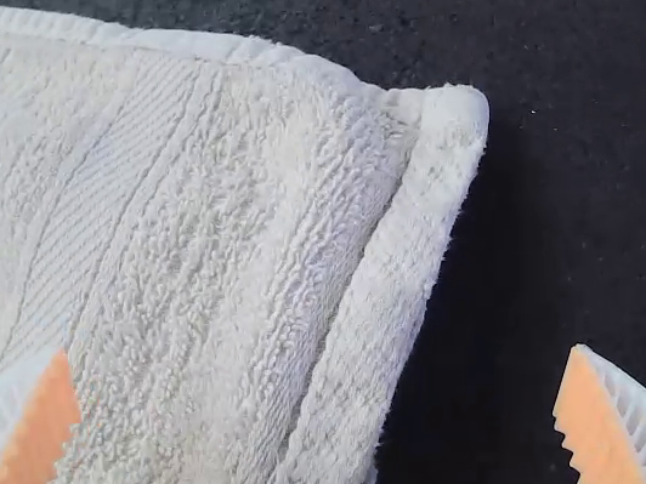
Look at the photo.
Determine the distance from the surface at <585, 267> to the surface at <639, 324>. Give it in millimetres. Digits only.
17
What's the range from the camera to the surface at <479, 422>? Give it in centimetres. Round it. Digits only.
13
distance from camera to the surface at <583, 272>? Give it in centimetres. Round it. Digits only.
13
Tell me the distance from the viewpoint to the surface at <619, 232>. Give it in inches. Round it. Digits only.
5
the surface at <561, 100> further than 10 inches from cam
No.
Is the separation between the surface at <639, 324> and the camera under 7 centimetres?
No.
